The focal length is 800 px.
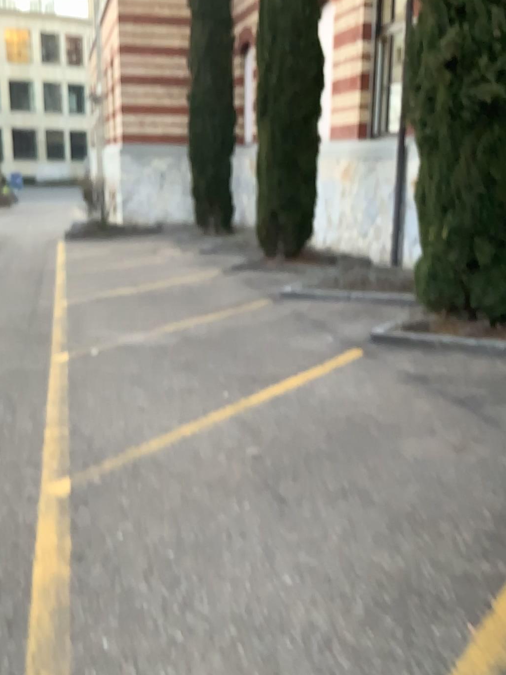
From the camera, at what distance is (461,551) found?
3275 mm

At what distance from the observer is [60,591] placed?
9.80ft

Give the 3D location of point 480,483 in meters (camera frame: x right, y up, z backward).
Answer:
(1.16, -0.75, -4.04)

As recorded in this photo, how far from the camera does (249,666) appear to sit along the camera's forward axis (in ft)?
8.15

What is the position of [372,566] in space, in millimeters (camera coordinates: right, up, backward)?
(475, -909, -3142)

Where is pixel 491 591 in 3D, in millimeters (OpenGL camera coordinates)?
(883, -942, -2913)

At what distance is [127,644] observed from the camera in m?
2.62

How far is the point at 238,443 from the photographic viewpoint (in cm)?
471

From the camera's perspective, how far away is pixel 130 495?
3945mm

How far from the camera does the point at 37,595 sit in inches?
116

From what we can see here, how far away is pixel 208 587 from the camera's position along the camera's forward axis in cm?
298

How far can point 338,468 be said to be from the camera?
4258 millimetres
